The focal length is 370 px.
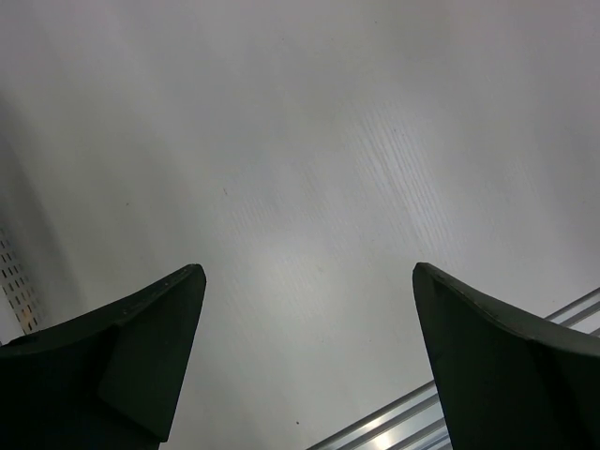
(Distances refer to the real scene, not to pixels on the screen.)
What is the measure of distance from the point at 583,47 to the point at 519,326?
417 mm

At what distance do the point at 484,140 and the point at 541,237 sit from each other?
12.4 centimetres

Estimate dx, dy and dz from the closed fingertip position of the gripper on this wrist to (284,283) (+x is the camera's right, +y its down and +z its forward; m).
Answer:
(-0.020, 0.036, 0.200)

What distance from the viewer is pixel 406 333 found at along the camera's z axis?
376 millimetres

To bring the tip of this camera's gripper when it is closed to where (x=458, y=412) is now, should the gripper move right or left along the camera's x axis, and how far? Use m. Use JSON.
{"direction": "right", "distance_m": 0.043}

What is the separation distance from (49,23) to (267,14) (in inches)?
6.94

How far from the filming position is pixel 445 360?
0.374ft

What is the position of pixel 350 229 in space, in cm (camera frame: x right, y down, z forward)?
(4.3, 0.3, 35.2)

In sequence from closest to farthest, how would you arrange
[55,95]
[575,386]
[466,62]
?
1. [575,386]
2. [55,95]
3. [466,62]

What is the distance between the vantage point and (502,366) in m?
0.080

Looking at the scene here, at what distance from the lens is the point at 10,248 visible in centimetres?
29.2

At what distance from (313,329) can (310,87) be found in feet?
0.749

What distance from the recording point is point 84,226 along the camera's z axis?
0.316 m

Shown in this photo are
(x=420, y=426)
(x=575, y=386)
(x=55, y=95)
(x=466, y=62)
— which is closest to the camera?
(x=575, y=386)

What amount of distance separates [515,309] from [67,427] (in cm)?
10.4

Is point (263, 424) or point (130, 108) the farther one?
point (263, 424)

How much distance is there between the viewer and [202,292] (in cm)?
14.9

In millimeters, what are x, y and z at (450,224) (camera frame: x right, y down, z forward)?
(146, -1, 367)

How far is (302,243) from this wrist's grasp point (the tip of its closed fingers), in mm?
197

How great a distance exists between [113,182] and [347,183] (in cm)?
20.8

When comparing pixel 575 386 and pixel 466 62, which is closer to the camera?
pixel 575 386

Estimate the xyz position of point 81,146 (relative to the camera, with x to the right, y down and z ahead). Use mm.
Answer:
(-189, -67, 307)

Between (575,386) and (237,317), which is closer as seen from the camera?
(575,386)

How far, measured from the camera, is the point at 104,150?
31.0 centimetres

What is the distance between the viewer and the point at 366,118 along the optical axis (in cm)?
34.0

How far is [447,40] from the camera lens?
0.342m

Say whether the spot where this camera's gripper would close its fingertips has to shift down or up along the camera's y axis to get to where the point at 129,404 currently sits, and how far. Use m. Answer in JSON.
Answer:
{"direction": "down", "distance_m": 0.025}
